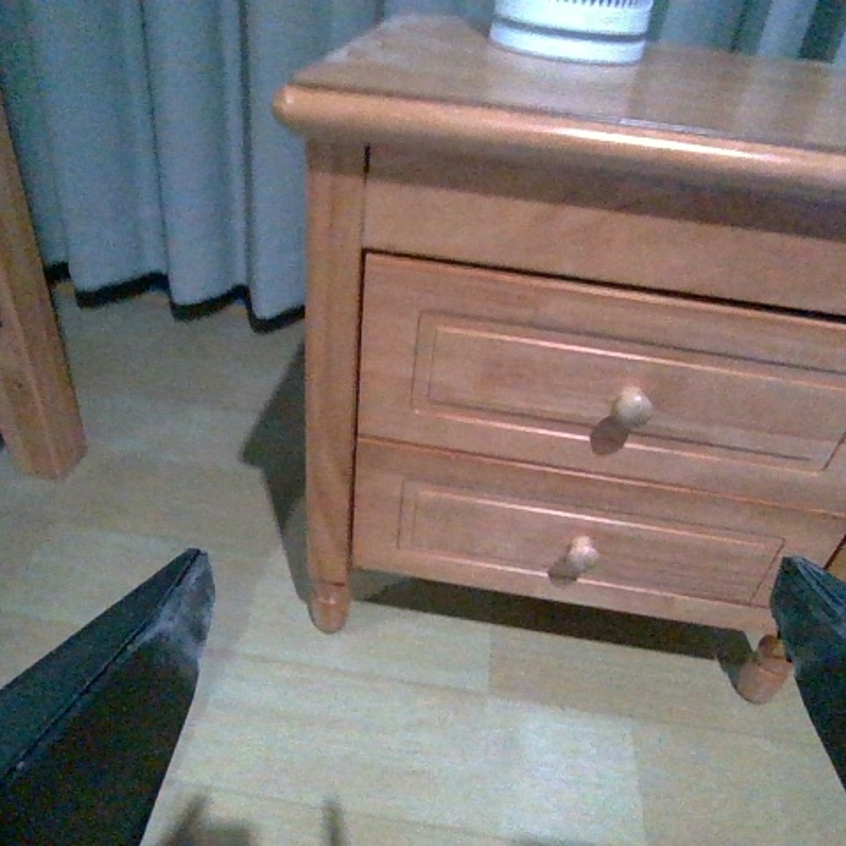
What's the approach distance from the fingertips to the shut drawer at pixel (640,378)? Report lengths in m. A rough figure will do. 0.34m
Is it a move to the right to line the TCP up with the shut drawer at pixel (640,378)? yep
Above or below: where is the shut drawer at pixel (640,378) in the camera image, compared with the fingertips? above
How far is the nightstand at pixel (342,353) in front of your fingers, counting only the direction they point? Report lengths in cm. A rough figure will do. 36cm
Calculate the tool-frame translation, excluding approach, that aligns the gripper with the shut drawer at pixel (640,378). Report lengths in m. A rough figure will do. 0.13m to the right / 0.13m down
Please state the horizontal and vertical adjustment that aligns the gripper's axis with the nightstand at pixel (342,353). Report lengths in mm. 65mm to the left / 121mm down
